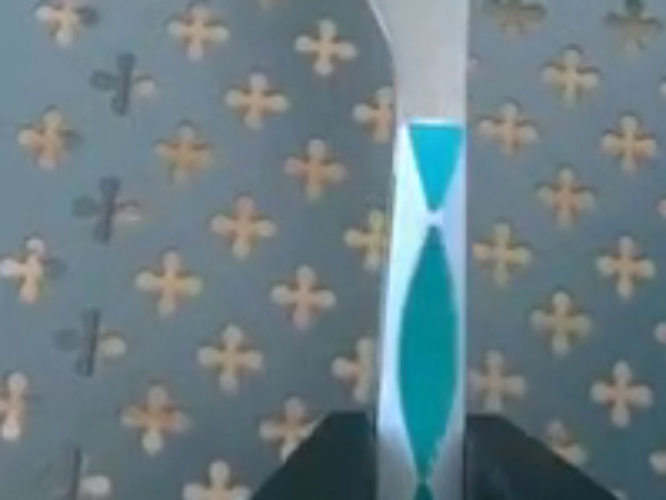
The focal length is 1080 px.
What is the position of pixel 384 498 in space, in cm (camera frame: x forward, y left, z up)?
(10.3, -0.5, -2.4)

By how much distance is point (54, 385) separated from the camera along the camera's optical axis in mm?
125

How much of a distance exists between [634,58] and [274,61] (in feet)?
0.151

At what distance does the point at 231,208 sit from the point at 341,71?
0.022 metres

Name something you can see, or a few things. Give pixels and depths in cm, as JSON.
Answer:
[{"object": "fork", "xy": [414, 348], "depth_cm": 10.8}]

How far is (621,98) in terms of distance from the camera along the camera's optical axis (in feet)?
0.451

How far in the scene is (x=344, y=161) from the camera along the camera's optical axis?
0.133m

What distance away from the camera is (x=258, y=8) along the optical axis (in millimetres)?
135

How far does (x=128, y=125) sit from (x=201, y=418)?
0.036 m

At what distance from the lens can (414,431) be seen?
0.105m

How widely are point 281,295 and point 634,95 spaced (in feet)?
0.170

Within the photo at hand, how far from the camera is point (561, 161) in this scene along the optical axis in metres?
0.135

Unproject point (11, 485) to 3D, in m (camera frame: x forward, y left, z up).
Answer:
(0.122, 0.037, -0.027)

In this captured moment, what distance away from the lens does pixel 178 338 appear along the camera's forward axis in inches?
4.99

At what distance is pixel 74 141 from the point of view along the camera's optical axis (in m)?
0.131
